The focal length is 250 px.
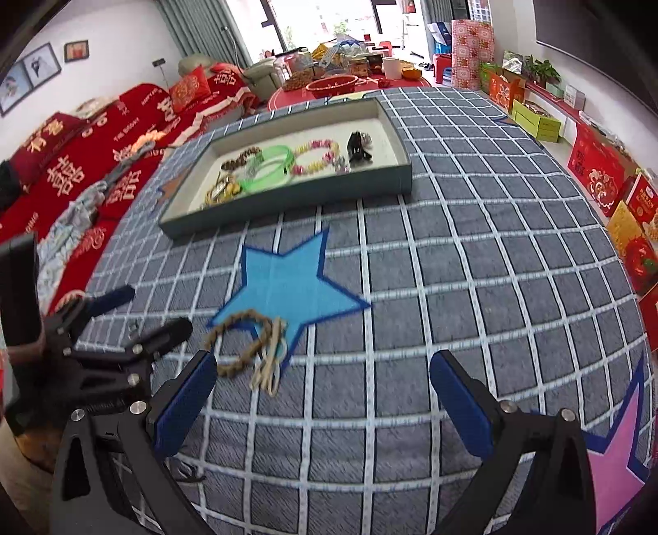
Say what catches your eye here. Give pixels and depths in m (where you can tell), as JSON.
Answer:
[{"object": "braided rope bracelet", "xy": [241, 344]}, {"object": "table", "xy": [473, 247], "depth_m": 0.176}]

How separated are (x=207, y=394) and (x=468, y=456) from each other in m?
0.147

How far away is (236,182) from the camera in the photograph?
29.1 centimetres

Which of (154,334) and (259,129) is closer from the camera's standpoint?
(154,334)

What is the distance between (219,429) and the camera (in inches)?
5.88

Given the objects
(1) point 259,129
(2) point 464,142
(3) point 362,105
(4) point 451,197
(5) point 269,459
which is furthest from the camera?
(1) point 259,129

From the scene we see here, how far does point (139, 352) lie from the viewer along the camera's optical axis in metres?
0.113

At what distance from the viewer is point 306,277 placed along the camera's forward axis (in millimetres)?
201

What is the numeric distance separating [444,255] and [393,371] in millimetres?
97

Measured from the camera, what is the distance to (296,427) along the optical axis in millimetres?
141

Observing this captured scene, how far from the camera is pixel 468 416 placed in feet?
0.228

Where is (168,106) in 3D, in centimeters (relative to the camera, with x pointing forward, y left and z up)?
(149.4, 133.0, 151.1)

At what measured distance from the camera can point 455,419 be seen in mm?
79

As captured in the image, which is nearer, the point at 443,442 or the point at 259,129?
the point at 443,442

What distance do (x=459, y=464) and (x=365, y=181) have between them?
228 mm

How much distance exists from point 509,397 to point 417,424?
63 mm

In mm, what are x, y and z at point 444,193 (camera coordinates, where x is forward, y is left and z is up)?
(212, -117, 84)

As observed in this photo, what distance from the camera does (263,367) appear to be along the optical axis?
0.553ft
